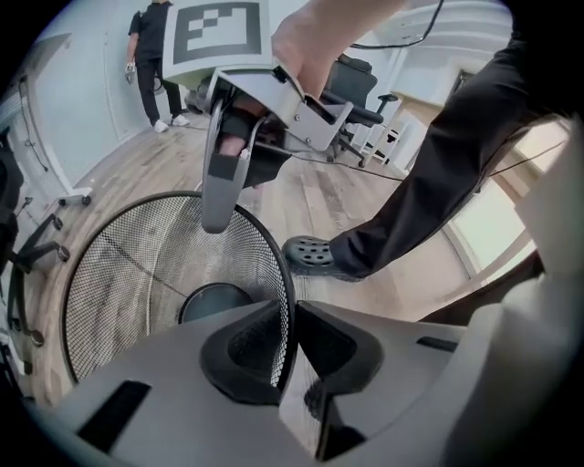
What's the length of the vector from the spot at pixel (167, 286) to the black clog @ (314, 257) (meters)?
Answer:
0.401 meters
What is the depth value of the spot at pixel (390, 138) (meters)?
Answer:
1.259 meters
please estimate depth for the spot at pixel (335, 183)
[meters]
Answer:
0.770 meters
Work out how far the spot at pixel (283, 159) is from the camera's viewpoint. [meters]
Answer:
0.151 meters
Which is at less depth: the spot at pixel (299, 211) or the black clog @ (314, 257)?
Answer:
The black clog @ (314, 257)
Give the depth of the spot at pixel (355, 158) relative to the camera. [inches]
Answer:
48.6 inches
